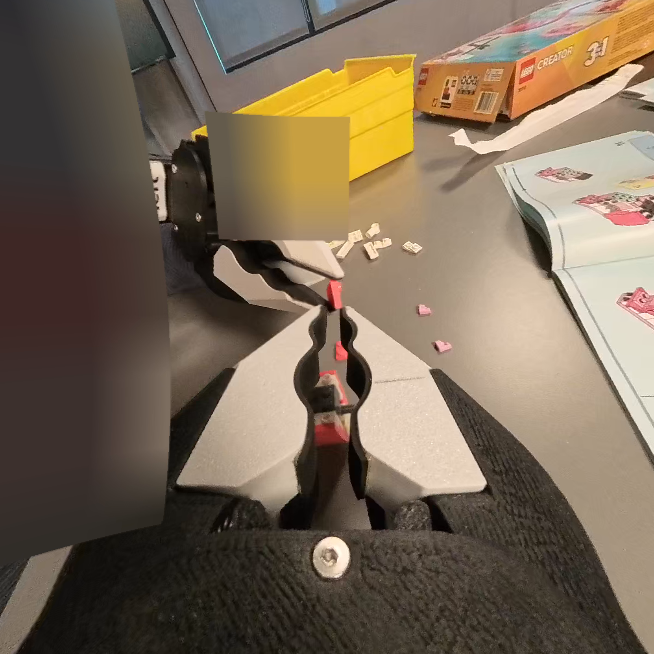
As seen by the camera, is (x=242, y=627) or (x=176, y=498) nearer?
(x=242, y=627)

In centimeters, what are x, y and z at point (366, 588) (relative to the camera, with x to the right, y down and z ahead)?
(0.6, 3.9, 4.5)

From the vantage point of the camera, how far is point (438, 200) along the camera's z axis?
1.104 feet

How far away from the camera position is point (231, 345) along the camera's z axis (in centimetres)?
27.9

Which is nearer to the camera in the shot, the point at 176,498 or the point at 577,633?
the point at 577,633

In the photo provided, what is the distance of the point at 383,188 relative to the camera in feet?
1.31

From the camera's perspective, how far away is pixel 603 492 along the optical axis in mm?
128

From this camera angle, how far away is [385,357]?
0.10m

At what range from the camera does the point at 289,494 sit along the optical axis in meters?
0.07

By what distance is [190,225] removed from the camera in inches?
8.69

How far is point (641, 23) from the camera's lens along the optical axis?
1.292 ft

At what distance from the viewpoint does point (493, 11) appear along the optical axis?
234.6 centimetres

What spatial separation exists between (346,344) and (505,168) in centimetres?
32.4

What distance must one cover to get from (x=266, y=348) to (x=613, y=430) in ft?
0.53

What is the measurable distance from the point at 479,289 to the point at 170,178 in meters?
0.23

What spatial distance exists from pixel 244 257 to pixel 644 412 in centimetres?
22.4

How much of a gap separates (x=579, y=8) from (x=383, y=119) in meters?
0.32

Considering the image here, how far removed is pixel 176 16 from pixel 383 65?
2.81 meters

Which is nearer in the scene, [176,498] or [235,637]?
[235,637]

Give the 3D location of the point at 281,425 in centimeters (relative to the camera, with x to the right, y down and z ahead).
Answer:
(-1.1, 2.5, 7.7)

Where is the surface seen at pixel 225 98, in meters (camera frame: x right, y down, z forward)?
(-0.792, -1.792, 2.587)
